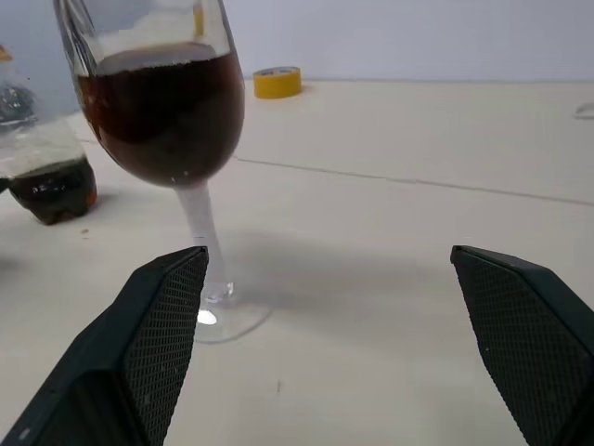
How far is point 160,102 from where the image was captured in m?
0.145

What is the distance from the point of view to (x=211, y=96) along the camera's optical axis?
0.507 ft

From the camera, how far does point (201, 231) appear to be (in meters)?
0.197

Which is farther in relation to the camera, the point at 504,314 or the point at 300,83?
the point at 300,83

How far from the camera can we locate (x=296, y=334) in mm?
204

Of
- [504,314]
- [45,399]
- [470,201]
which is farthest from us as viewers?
[470,201]

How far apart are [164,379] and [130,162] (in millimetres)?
115

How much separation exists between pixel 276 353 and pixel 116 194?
0.297m

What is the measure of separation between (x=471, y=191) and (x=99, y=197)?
37.8 cm

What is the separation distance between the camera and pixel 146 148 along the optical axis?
153mm

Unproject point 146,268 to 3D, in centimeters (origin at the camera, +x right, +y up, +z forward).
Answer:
(-3.2, -1.0, 8.0)

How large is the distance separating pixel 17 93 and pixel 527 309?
1.270 ft

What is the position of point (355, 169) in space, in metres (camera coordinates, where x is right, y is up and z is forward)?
(0.065, 0.054, 0.372)

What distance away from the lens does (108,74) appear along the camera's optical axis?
0.140 meters

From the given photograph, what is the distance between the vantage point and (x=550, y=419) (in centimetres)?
6.5

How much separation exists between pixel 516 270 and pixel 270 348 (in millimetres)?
148

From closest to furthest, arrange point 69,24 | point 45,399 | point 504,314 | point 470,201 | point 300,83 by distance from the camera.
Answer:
1. point 45,399
2. point 504,314
3. point 69,24
4. point 470,201
5. point 300,83

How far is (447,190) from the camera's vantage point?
1.034ft

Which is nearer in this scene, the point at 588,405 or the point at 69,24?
the point at 588,405

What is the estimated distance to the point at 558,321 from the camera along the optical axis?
0.208ft

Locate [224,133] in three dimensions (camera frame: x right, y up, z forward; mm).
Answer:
(-31, 41, 166)

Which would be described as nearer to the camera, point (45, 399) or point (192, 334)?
point (45, 399)
